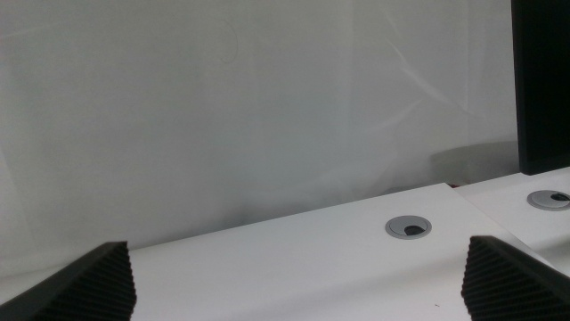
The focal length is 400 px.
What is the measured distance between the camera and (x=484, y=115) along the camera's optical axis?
2.203ft

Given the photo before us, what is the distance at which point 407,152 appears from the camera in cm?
66.0

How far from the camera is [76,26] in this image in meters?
0.498

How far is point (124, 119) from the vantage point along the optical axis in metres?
0.544

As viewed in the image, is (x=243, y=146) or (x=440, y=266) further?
(x=243, y=146)

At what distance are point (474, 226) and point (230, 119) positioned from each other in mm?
350

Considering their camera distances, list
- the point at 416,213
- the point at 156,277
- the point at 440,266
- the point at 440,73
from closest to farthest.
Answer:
1. the point at 440,266
2. the point at 156,277
3. the point at 416,213
4. the point at 440,73

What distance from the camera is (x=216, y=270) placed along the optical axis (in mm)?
505

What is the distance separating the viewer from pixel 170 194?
0.591 meters

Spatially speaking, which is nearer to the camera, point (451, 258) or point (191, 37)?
point (451, 258)

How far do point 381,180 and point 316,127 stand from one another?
0.151 metres

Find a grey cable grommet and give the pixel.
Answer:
[408, 226]

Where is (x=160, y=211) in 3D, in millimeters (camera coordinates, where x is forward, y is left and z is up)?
(596, 175, -73)

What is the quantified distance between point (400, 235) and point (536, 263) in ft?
1.400

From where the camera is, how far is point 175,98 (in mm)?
549

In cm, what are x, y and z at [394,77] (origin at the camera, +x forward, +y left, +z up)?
(61.4, -17.5, 13.0)

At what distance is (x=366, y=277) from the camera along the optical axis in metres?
0.442

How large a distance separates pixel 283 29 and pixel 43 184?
38.8cm
